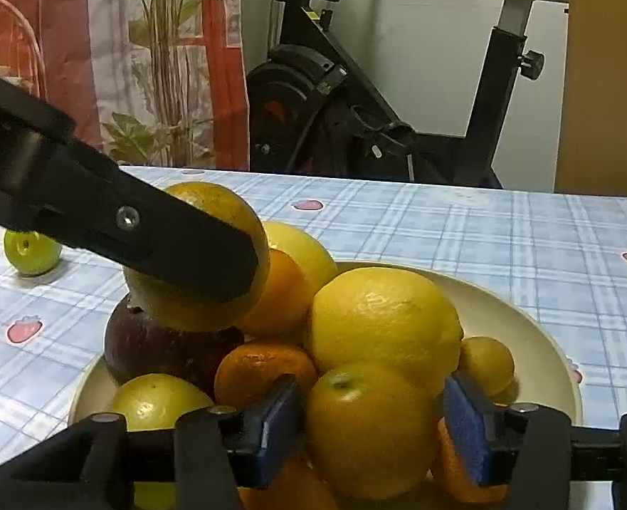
> Range to the spot at (418, 142)? Give it in cm.
111.8
> Camera distance of the spot at (151, 449)? Give it in cm.
9.0
> Is the spot at (294, 23) nearer to the camera than the spot at (606, 509), or the other way round?
spot at (606, 509)
> How far off is the spot at (396, 491) from whoever took this picture? Give it in cm.
13.3
> For this image, determine the depth of the spot at (87, 0). Give it in cm.
95.7
> Any idea how far the spot at (294, 23) is from the spot at (418, 142)? Give it in cm.
46.5
> Could you estimate how far the spot at (605, 183) is from the camera? Give it in cm.
55.2
